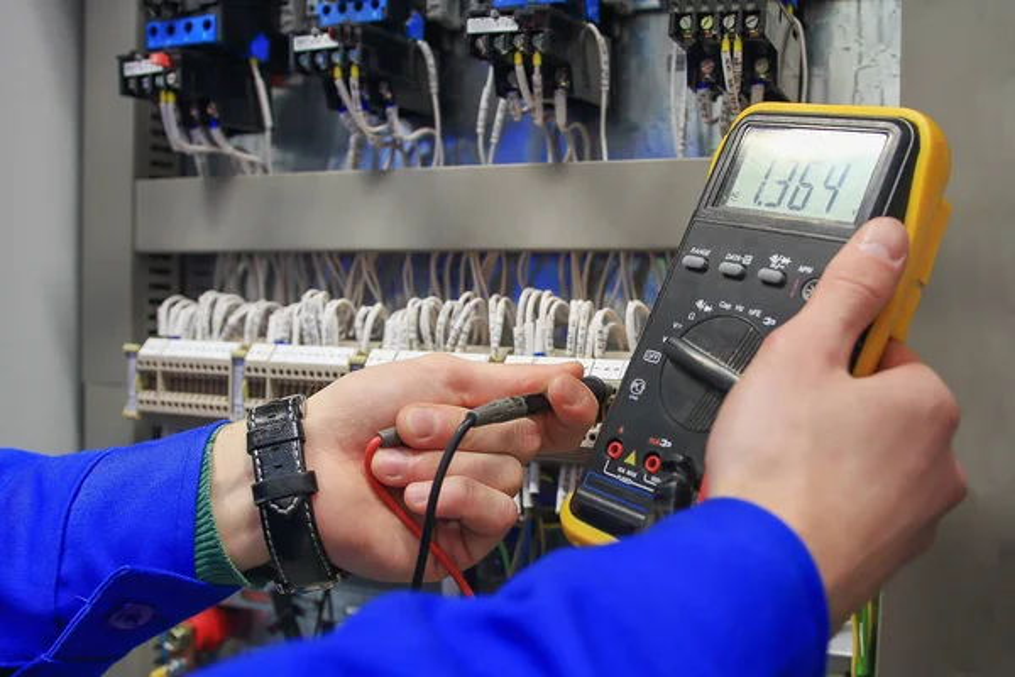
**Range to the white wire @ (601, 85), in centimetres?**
74.2 cm

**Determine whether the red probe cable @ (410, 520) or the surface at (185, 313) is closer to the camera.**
the red probe cable @ (410, 520)

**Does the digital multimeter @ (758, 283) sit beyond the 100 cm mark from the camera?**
no

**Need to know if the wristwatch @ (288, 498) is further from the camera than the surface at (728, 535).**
yes

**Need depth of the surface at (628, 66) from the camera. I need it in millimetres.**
771 mm

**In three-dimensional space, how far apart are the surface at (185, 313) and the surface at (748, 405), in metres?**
0.453 m

